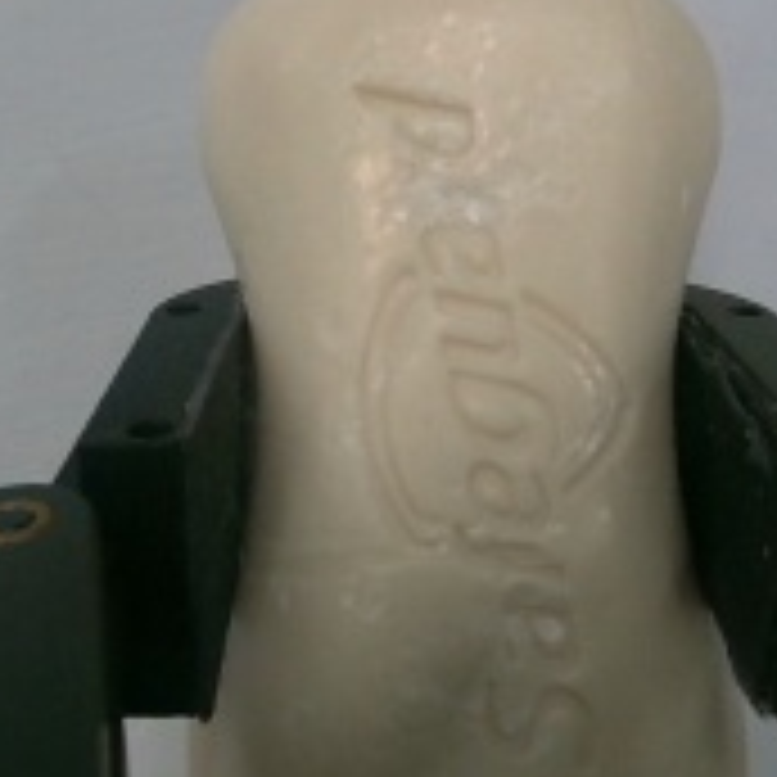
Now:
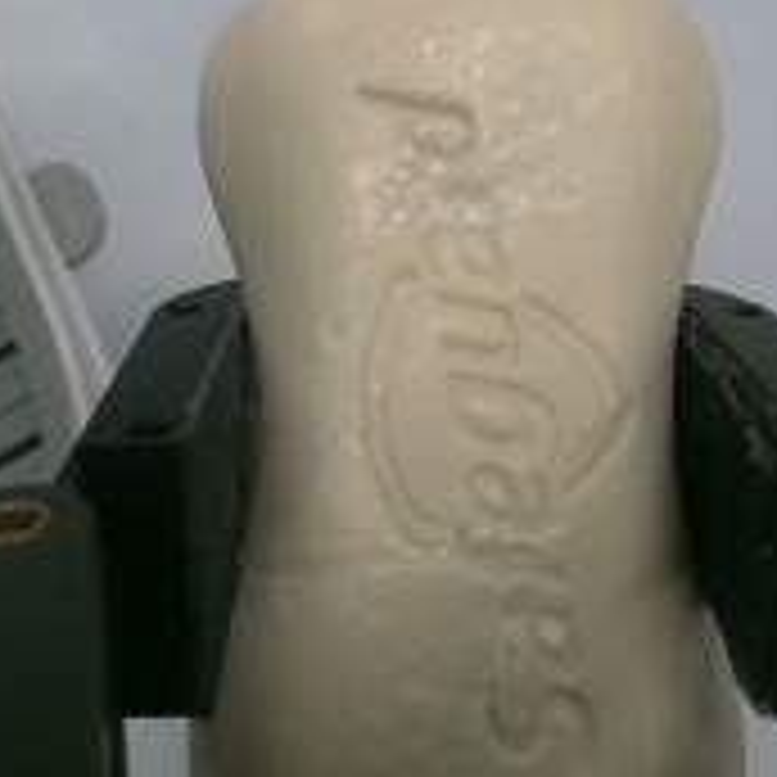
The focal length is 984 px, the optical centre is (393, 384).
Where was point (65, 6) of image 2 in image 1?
out of view
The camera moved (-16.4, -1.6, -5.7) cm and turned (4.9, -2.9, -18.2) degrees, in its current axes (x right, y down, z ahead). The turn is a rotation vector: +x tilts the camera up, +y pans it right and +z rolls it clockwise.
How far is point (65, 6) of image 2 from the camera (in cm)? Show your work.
Match in image 1: out of view, so can't triangulate
Estimated depth ≈ 22.1 cm
